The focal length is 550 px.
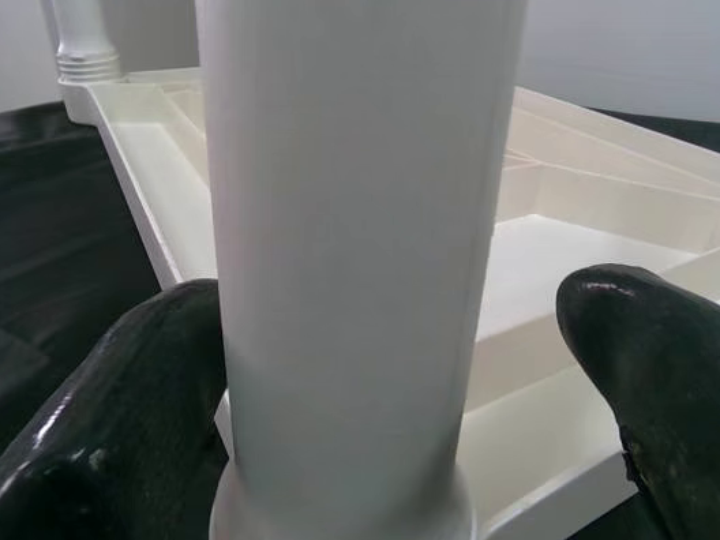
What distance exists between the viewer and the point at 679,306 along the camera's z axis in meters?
0.07

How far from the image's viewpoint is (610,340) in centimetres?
8.3

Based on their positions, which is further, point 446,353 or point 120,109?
point 120,109

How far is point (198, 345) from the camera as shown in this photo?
78 mm

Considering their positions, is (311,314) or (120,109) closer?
(311,314)

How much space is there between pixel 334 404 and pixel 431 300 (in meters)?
0.02

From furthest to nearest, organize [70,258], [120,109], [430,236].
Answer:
[120,109] > [70,258] > [430,236]

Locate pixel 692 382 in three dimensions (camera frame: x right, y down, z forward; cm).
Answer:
(4.0, 1.4, 6.7)

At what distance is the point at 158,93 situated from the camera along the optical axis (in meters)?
0.41

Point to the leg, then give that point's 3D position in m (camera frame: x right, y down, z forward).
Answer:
(360, 192), at (0.000, -0.008, 0.060)

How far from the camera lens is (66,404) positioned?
6.3 centimetres

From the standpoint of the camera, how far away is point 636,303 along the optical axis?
7.9cm

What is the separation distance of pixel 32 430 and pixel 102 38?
474 mm

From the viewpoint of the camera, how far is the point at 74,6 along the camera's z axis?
1.404ft

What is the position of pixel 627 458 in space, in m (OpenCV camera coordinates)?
(0.041, 0.029, 0.084)

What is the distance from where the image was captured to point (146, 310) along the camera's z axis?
8.0 centimetres

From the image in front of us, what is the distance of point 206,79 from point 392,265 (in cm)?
3.3
